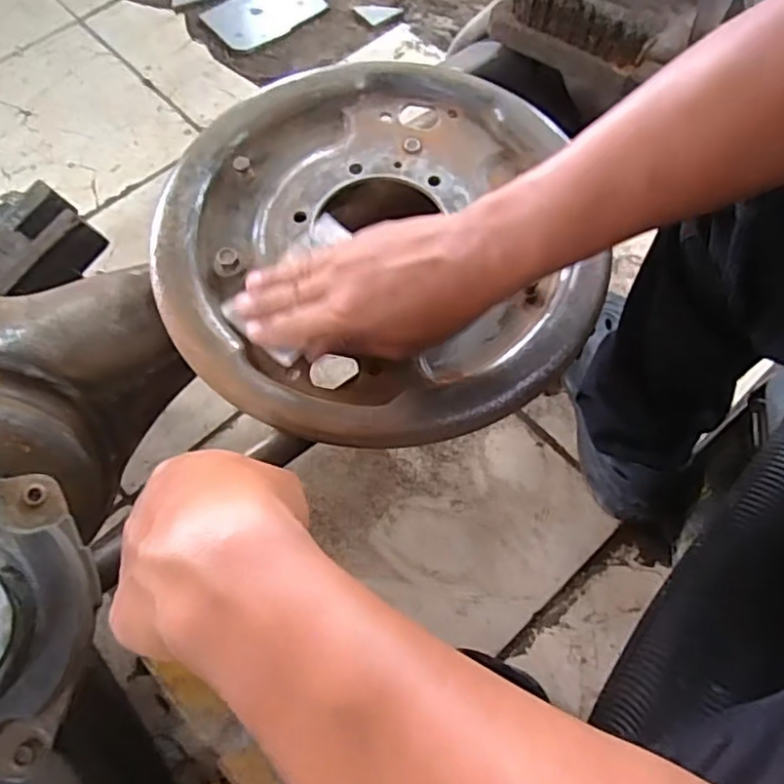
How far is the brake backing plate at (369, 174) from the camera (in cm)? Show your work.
Endpoints: (149, 254), (610, 254)
Physical span ≈ 30.9 cm
Span in pixels = 610 - 149 = 461 px
Focal length ≈ 630 px
Depth = focal length · physical span / span in pixels = 630 · 30.9 / 461 = 42.2 cm
